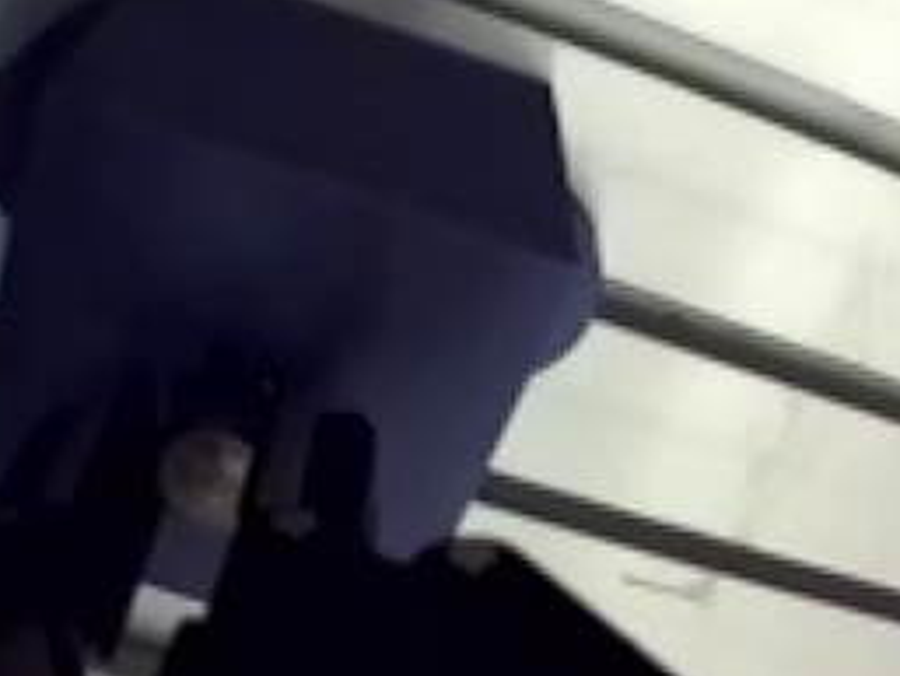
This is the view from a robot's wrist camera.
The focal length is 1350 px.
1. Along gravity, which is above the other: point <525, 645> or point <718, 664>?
Point <525, 645>.
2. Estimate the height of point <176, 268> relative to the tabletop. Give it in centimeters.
7.3 cm.
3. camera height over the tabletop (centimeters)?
22.7 cm.
